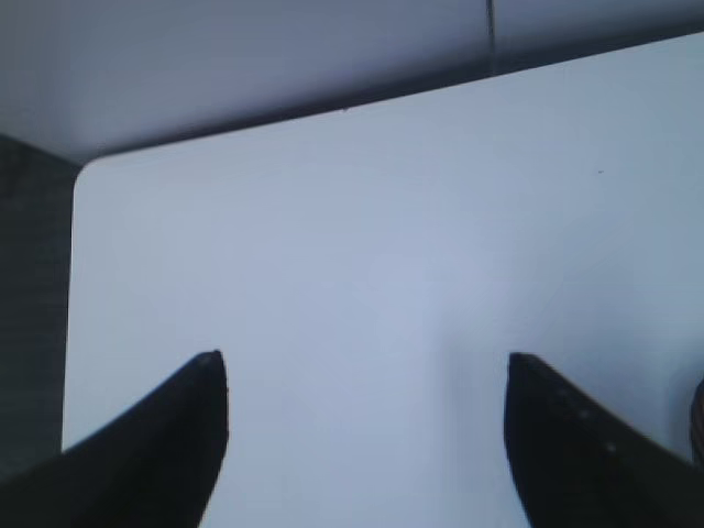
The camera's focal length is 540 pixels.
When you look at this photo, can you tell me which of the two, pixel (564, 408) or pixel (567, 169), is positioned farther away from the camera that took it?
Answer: Pixel (567, 169)
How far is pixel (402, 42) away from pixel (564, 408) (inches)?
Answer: 13.6in
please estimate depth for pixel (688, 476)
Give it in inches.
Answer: 2.9in
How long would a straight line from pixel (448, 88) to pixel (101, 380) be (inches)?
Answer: 13.9in
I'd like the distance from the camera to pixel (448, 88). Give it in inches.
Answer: 15.9in
